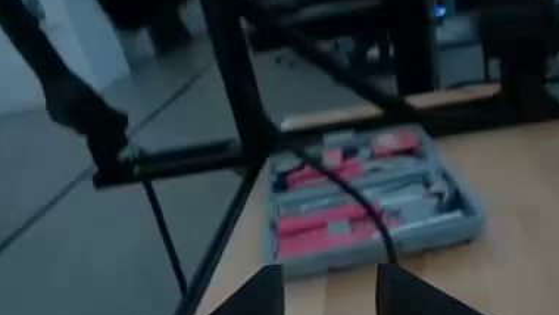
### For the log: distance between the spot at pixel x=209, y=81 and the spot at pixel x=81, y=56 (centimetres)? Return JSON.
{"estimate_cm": 153}

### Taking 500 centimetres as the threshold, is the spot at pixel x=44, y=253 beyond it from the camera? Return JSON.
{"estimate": false}

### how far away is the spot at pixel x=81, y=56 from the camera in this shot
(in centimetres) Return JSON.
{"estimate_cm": 523}

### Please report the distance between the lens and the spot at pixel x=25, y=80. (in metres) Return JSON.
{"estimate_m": 4.96}

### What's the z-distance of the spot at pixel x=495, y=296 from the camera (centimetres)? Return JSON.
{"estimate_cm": 35}

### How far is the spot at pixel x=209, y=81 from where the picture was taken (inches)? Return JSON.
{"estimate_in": 189}

